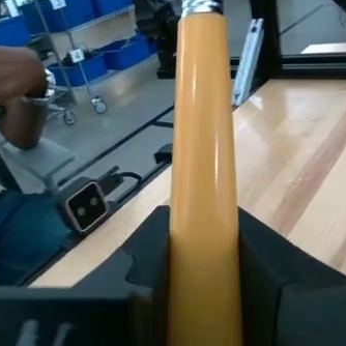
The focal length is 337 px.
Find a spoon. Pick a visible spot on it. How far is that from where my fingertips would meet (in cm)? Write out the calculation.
Where the fingertips would meet: at (190, 220), depth ≈ 10.9 cm
Spoon: at (203, 128), depth ≈ 9.2 cm
Forward = object depth − fingertip depth = 9.2 − 10.9 = -1.7 cm
Right of the fingertips ≈ 0.2 cm
Down from the fingertips ≈ -2.8 cm
Straight-line distance = √(forward² + right² + down²) = √((-1.7)² + 0.2² + (-2.8)²) = 3.3 cm
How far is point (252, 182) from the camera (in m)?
0.359
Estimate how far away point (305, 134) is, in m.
0.413
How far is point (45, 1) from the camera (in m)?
2.817
